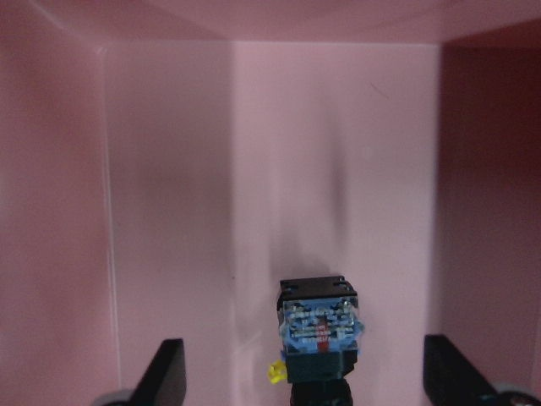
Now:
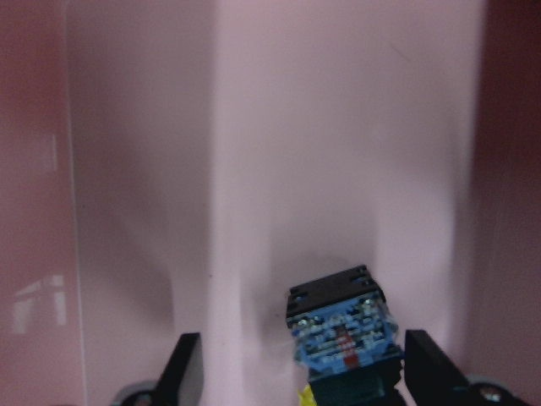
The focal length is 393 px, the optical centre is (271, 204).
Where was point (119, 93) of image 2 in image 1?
[121, 127]
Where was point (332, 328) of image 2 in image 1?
[316, 317]
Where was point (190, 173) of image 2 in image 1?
[187, 195]
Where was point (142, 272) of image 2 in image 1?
[145, 284]
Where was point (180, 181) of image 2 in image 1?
[178, 202]
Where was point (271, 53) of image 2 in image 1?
[254, 92]
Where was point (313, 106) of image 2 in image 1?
[290, 134]
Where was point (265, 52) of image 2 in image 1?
[248, 91]
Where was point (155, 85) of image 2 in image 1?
[153, 120]
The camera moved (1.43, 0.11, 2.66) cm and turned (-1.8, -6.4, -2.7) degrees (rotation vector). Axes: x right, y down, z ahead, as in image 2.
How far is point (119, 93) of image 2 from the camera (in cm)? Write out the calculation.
Match in image 1: (121, 127)
Lens distortion: small
Corrected for the turn = (121, 127) rotated by (1.8, 6.4, 2.7) degrees = (173, 111)
Shift in x = 173 - 119 = 54 px
Pixels from centre = 173 - 271 = -98 px
Depth = (focal length * move right - pixels from centre * move ahead) / shift = (393 * 1.43 - (-98) * 2.66) / 54 = (561.99 - (-260.68)) / 54 = 822.67 / 54 = 15.2 cm
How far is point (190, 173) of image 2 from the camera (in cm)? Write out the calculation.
Match in image 1: (187, 195)
Lens distortion: small
Corrected for the turn = (187, 195) rotated by (1.8, 6.4, 2.7) degrees = (233, 180)
Shift in x = 233 - 190 = 43 px
Pixels from centre = 233 - 271 = -38 px
Depth = (focal length * move right - pixels from centre * move ahead) / shift = (393 * 1.43 - (-38) * 2.66) / 43 = (561.99 - (-101.08)) / 43 = 663.07 / 43 = 15.4 cm
